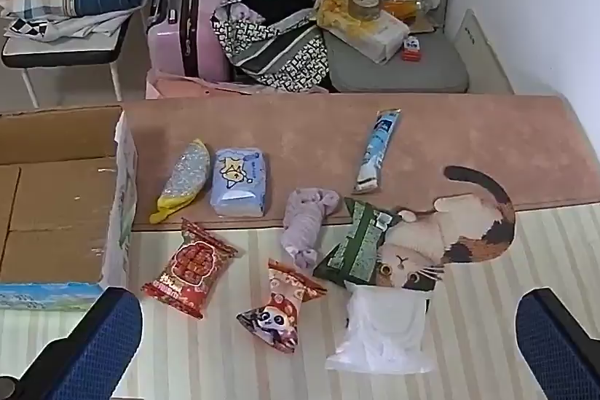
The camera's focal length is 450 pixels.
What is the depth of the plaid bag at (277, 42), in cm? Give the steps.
Real span ~ 35.7 cm
Opposite edges: (215, 11), (328, 67)
Span in the image = sqrt((328 - 215)**2 + (67 - 11)**2) = 126 px
Depth = focal length * real span / span in the image = 450 * 35.7 / 126 = 127.5 cm
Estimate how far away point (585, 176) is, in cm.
71.1
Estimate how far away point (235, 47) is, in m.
1.197
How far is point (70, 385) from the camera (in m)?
0.070
